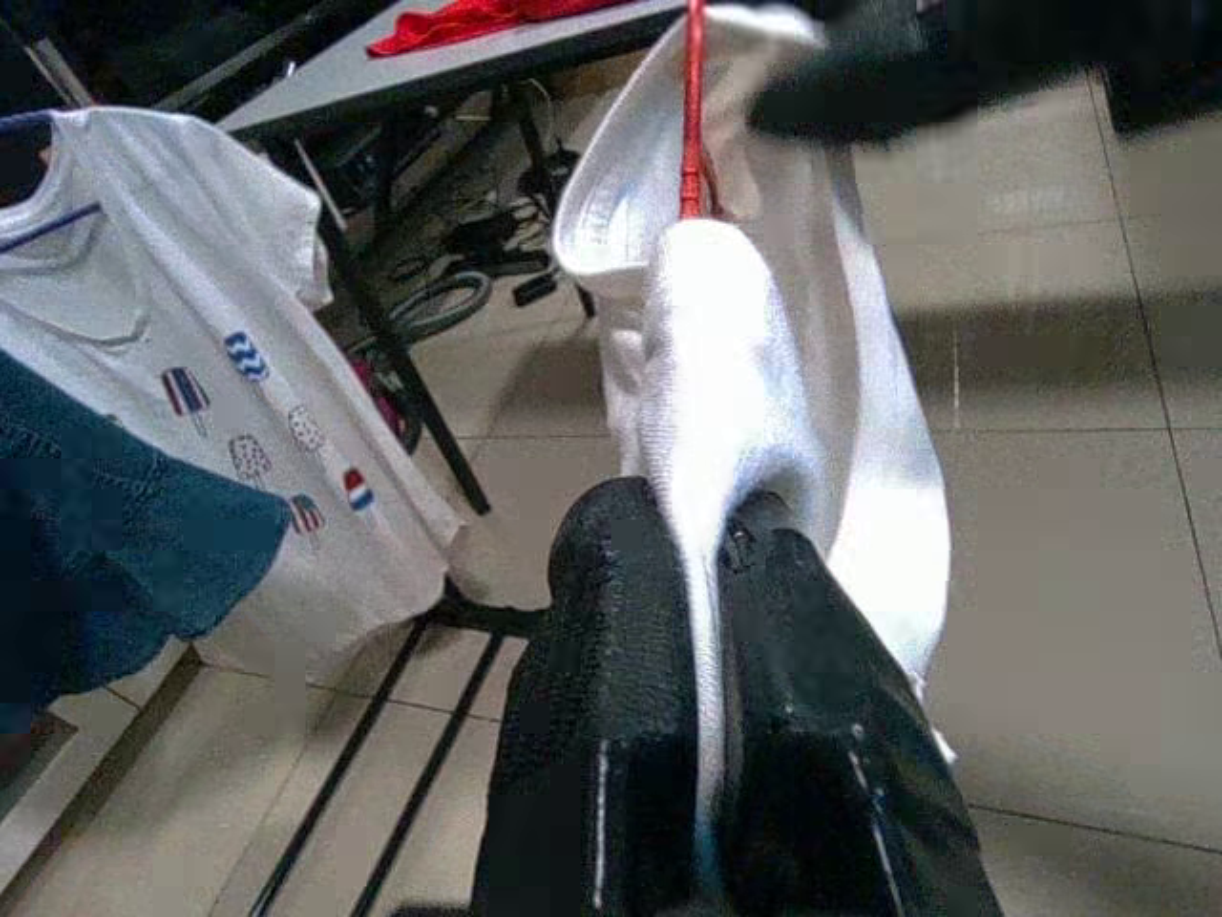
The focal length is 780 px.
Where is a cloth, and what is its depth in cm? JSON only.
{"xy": [163, 310], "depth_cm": 69.0}
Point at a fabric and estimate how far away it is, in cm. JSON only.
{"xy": [697, 392], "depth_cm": 8.8}
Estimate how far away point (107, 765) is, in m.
1.12
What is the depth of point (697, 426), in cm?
8.5
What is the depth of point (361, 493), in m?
0.85
